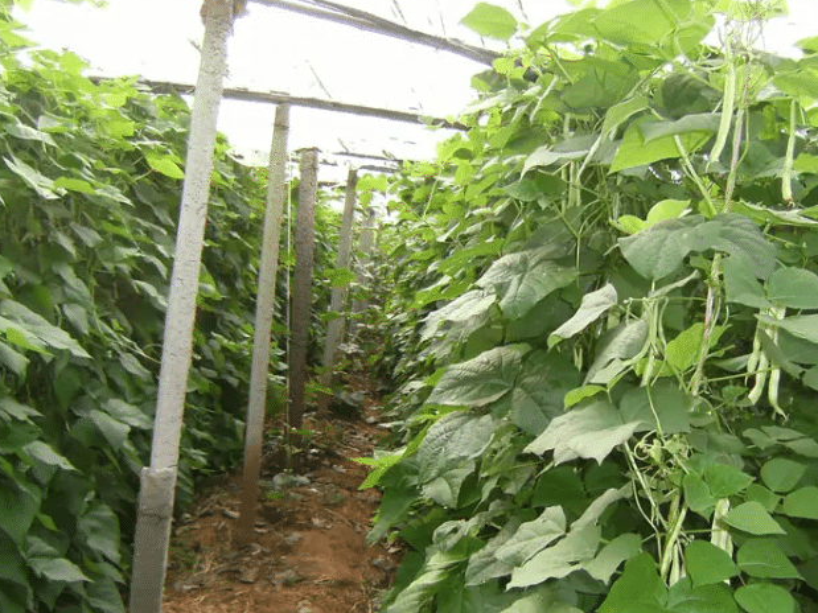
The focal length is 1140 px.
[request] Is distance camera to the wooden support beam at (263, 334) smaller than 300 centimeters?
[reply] no
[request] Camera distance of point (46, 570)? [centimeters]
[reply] That's 340 centimeters.
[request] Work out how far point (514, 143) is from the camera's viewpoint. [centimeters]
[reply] It's 261 centimeters away.
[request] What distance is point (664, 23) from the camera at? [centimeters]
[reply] Looks like 207 centimeters.
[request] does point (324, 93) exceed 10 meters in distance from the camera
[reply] no
